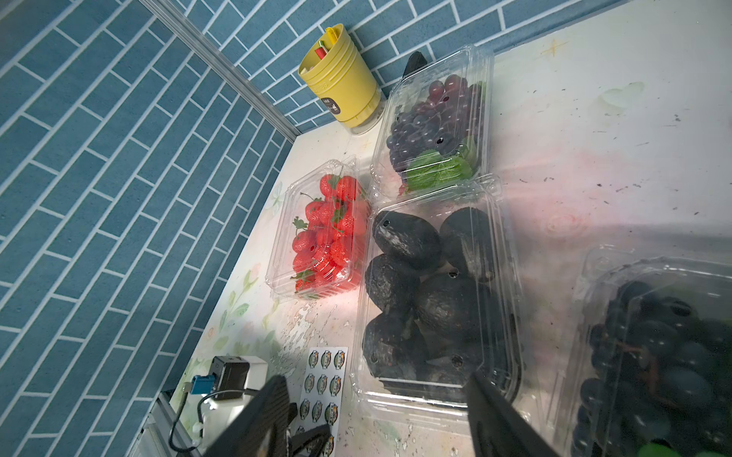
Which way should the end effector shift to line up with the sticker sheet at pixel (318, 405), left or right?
left
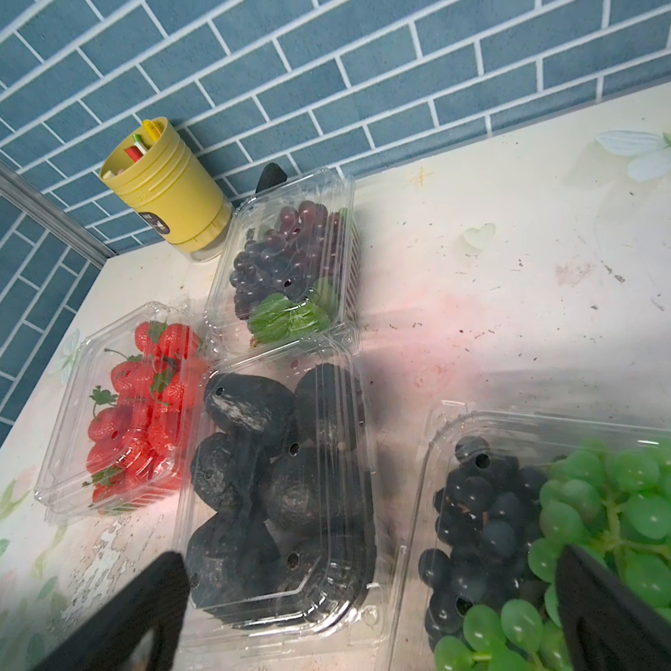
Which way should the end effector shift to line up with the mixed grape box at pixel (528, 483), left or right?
right
